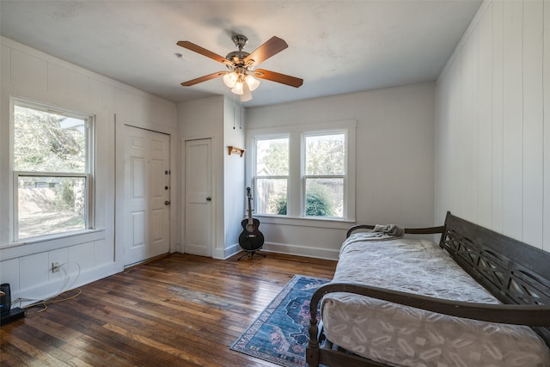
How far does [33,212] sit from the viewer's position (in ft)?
8.10

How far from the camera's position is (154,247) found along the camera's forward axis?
378 centimetres

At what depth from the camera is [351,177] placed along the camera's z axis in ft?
12.0

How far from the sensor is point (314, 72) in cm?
294

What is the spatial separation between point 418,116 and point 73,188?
4518 millimetres

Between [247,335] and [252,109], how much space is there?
11.5 feet

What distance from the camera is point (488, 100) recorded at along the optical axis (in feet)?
5.65

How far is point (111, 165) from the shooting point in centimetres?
313

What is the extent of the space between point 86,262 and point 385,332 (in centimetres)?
330

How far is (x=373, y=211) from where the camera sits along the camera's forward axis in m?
3.54

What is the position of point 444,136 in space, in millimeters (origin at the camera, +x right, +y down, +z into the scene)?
(1998, -556, 2795)

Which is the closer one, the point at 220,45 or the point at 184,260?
the point at 220,45

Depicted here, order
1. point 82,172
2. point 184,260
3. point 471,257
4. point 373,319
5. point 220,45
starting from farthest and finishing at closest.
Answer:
point 184,260, point 82,172, point 220,45, point 471,257, point 373,319

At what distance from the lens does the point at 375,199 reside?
354 cm

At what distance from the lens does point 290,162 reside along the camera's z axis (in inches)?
158

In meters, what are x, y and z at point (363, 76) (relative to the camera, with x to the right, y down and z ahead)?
(1.13, -1.37, 3.06)

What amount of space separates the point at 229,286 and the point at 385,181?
2.57 meters

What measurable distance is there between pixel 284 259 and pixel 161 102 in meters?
3.19

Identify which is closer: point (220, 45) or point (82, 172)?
point (220, 45)

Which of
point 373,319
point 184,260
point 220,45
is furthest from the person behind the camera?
point 184,260

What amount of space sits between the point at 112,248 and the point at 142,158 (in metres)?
1.33

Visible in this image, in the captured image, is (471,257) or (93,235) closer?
(471,257)

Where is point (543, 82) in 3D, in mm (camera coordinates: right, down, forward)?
(1322, -499, 1169)
